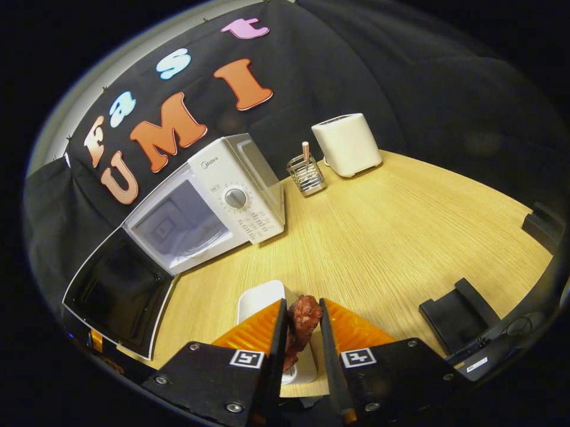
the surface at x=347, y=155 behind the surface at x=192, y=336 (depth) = 16.0 centimetres
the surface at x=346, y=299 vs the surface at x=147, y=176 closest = the surface at x=346, y=299
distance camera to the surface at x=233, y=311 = 27.7 centimetres
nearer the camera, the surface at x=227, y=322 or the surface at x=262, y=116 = the surface at x=227, y=322
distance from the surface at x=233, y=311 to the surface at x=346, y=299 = 19.7 centimetres
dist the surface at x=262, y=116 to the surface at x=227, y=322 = 77.6 centimetres
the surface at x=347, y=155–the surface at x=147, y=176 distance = 93.6 centimetres
